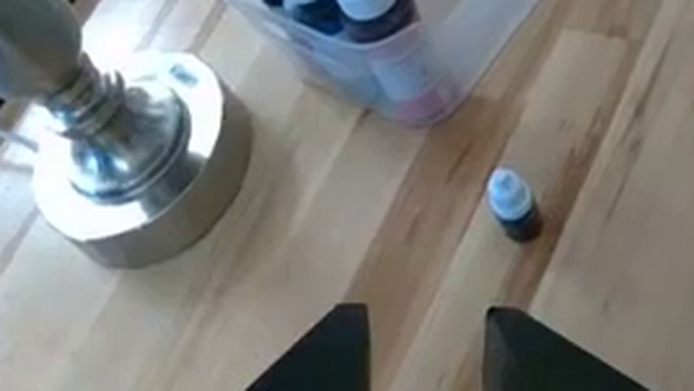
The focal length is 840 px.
Input: Please tell me whether the point at <573, 280> or the point at <239, 110> is farther from the camera.
Output: The point at <239, 110>
Input: In this picture, how far from the camera is the point at <187, 374>?
Output: 431 mm
Input: camera to the point at <120, 19> distance pls
Output: 598 mm
